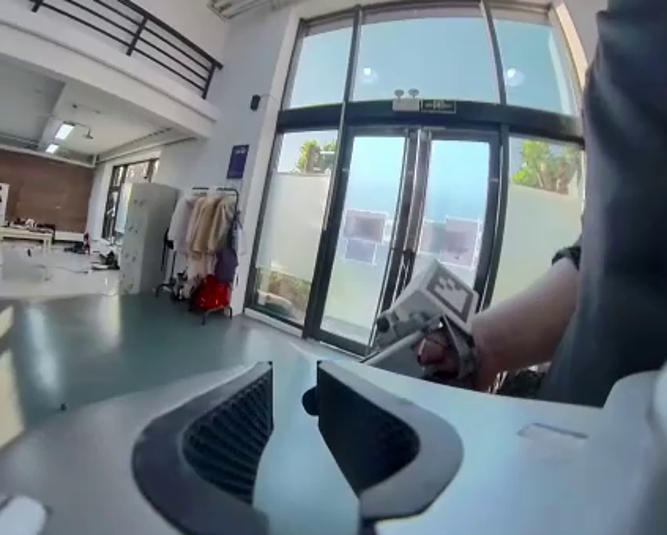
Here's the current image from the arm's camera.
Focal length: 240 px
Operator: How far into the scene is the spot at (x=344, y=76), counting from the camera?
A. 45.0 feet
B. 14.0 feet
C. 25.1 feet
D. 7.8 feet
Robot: D. 7.8 feet
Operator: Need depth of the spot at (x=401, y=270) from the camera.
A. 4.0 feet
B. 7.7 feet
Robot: B. 7.7 feet
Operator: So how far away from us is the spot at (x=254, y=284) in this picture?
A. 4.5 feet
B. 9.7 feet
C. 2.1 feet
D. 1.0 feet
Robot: B. 9.7 feet
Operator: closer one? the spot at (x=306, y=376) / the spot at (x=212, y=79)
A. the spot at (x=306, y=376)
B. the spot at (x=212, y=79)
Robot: A. the spot at (x=306, y=376)
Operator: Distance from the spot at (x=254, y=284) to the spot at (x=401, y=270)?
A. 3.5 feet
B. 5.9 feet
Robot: B. 5.9 feet
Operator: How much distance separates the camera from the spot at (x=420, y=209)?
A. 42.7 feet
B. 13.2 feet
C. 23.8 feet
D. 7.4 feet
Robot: D. 7.4 feet
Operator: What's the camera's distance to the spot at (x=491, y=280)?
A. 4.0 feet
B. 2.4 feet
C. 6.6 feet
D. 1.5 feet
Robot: C. 6.6 feet
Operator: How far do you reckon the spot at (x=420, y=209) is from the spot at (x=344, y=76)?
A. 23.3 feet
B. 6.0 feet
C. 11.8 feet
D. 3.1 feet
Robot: B. 6.0 feet
